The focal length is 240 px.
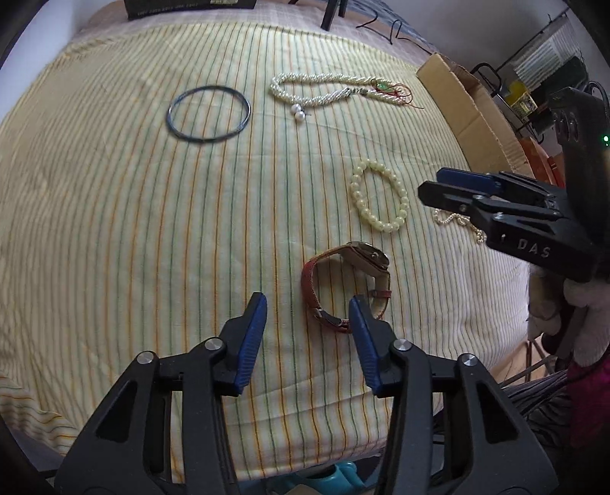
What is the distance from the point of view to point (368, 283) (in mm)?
163

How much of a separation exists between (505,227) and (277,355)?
14.7cm

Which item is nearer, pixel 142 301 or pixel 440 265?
pixel 142 301

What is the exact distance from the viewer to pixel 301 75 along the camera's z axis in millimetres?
197

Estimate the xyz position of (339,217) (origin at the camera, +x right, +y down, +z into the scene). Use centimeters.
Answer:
(2.4, -1.7, 16.9)

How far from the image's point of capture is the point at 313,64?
21.8cm

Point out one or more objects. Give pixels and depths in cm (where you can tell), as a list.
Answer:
- red-strapped watch (345,284): 15.7 cm
- cream bead bracelet (379,194)

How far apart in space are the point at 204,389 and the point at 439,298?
195mm

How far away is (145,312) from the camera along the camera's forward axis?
0.364 feet

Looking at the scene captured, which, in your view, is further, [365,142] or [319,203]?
[365,142]

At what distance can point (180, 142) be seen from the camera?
0.144 meters

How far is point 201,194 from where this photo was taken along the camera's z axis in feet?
0.463

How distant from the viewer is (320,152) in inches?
7.08

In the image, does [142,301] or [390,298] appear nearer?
[142,301]

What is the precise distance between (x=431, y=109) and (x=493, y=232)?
27.5cm

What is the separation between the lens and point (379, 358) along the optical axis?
7.1 centimetres

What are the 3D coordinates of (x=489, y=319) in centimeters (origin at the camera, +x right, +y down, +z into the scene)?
(21.4, 9.2, 20.0)
